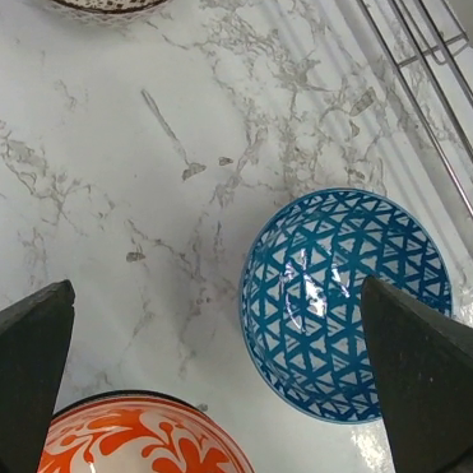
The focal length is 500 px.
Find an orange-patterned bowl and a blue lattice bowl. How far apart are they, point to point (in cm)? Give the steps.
Orange-patterned bowl: at (133, 460), depth ≈ 24.2 cm
Blue lattice bowl: at (334, 237), depth ≈ 29.4 cm
Difference across the image ≈ 15.4 cm
Depth difference = 29.4 - 24.2 = 5.2 cm
Straight-line distance = √(difference across the image² + depth difference²) = √(15.4² + 5.2²) = 16.3 cm
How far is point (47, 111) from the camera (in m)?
0.29
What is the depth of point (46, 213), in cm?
27.9
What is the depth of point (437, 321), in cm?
10.7
